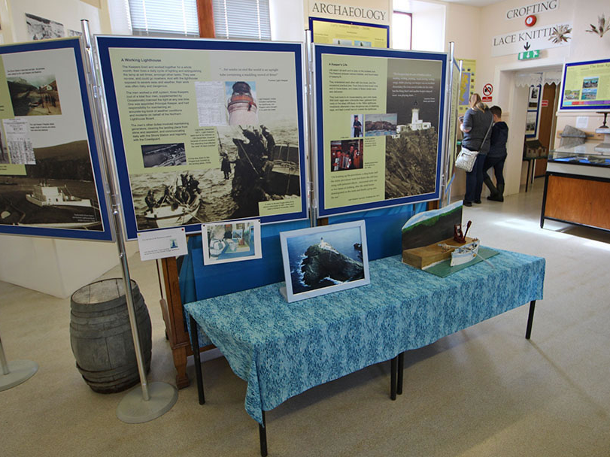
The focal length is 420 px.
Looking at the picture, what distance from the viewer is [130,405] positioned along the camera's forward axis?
227 centimetres

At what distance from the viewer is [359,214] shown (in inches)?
103

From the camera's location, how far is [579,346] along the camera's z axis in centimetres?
264

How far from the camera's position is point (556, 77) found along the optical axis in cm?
698

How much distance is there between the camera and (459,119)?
6.97 metres

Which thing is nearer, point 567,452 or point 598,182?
point 567,452

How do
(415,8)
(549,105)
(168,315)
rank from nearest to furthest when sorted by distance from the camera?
(168,315) < (415,8) < (549,105)

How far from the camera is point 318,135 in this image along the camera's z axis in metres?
2.24

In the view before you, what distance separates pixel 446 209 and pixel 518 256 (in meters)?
0.54

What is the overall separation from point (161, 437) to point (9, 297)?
253 cm

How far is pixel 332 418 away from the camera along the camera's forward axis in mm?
2125

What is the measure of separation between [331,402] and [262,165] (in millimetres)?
1295

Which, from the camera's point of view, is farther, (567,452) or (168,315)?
(168,315)

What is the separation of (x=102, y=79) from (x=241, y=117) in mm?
605

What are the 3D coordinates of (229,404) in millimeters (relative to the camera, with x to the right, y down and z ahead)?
(-394, 932, 2262)

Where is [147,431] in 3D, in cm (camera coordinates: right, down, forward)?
(-76, 99, 210)

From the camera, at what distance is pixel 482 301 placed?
2.36 meters

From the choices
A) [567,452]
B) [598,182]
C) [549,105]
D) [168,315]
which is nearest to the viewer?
[567,452]

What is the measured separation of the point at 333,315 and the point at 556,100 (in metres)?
8.52

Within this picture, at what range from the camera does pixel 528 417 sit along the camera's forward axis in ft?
6.76

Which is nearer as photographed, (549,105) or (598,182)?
(598,182)

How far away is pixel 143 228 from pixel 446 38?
6.06 m

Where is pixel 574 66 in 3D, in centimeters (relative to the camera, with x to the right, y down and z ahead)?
(362, -218, 555)
